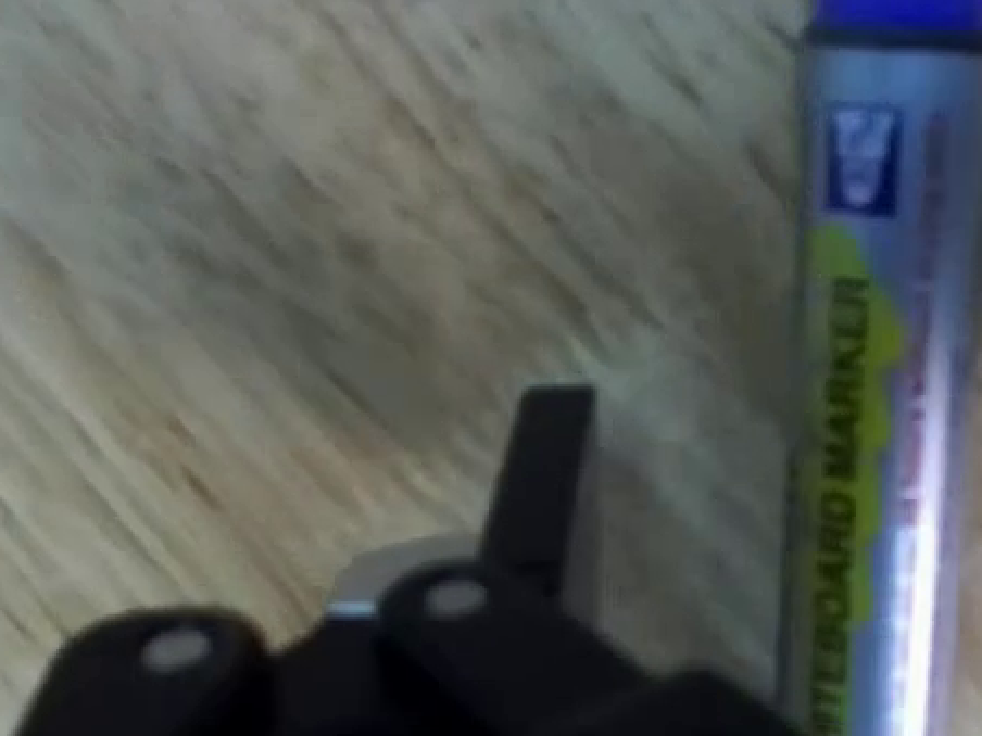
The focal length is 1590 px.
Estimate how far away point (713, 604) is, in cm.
17.3
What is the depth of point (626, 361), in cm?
16.9
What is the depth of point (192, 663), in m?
0.11
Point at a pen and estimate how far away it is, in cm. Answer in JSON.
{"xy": [896, 341], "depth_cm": 15.4}
